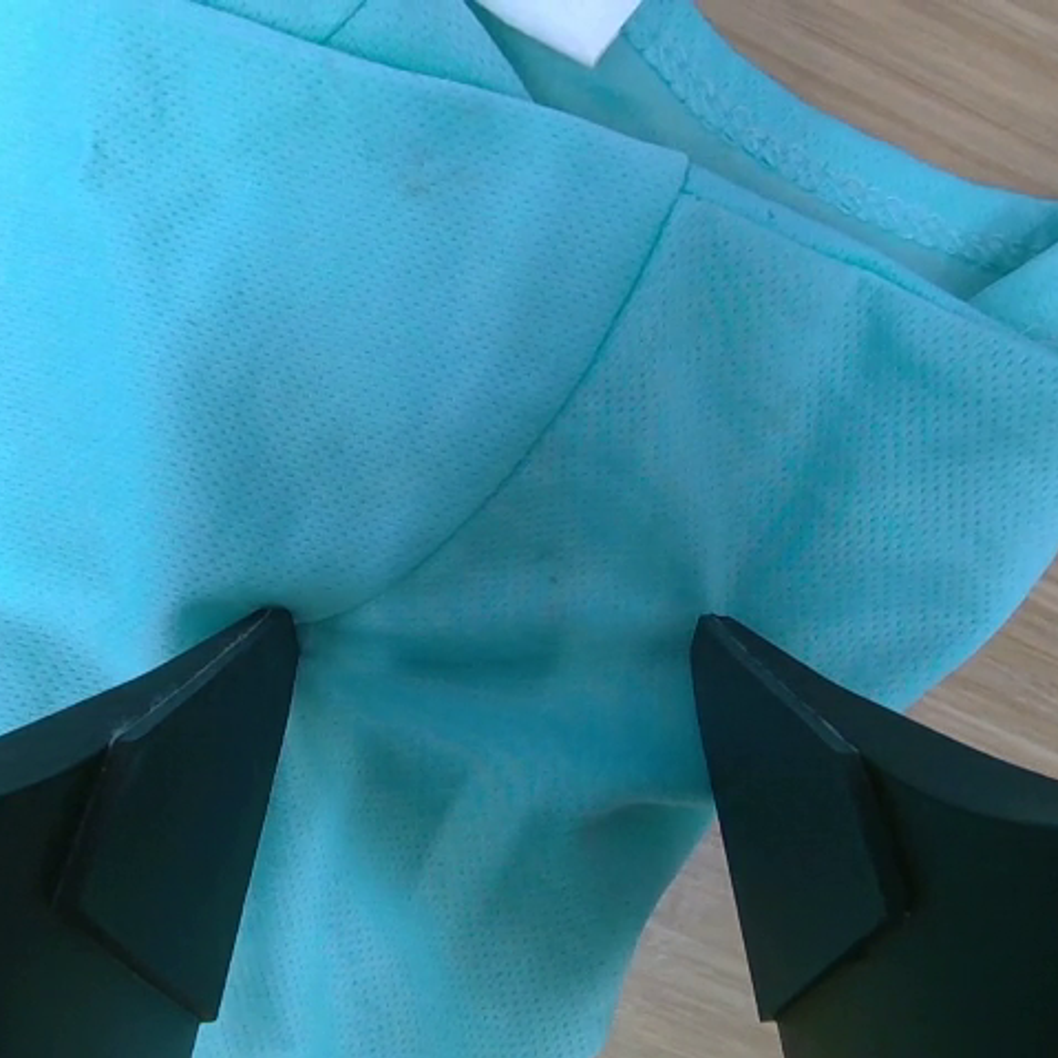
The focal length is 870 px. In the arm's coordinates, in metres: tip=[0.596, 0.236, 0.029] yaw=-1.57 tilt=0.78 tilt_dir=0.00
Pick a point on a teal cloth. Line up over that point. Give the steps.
Teal cloth: at (434, 336)
Spot straight below the gripper: (486, 633)
Error right in the picture ≈ -0.009 m
Error up in the picture ≈ 0.049 m
Picture right, in the arm's axes = (cos(yaw), sin(yaw)) = (cos(-1.57), sin(-1.57)) = (0.001, -1.000)
Picture up, in the arm's axes = (-sin(yaw), cos(yaw)) = (1.000, 0.001)
Move = error right × picture right + error up × picture up = -0.009 × (0.001, -1.000) + 0.049 × (1.000, 0.001) = (0.049, 0.009) m
Goal = tip + move = (0.596, 0.236) + (0.049, 0.009) = (0.645, 0.245) m
Length of the move = √(0.049² + 0.009²) = 0.050 m
Already lined up (within 0.02 m)? 0.050 ≥ 0.02, so no
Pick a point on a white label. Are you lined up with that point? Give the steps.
White label: at (570, 38)
Spot straight below the gripper: (486, 633)
Error right in the picture ≈ 0.012 m
Error up in the picture ≈ 0.096 m
Picture right, in the arm's axes = (cos(yaw), sin(yaw)) = (cos(-1.57), sin(-1.57)) = (0.001, -1.000)
Picture up, in the arm's axes = (-sin(yaw), cos(yaw)) = (1.000, 0.001)
Move = error right × picture right + error up × picture up = 0.012 × (0.001, -1.000) + 0.096 × (1.000, 0.001) = (0.096, -0.012) m
Goal = tip + move = (0.596, 0.236) + (0.096, -0.012) = (0.692, 0.224) m
Length of the move = √(0.096² + (-0.012)²) = 0.097 m
Lined up (within 0.02 m)? 0.097 ≥ 0.02, so no
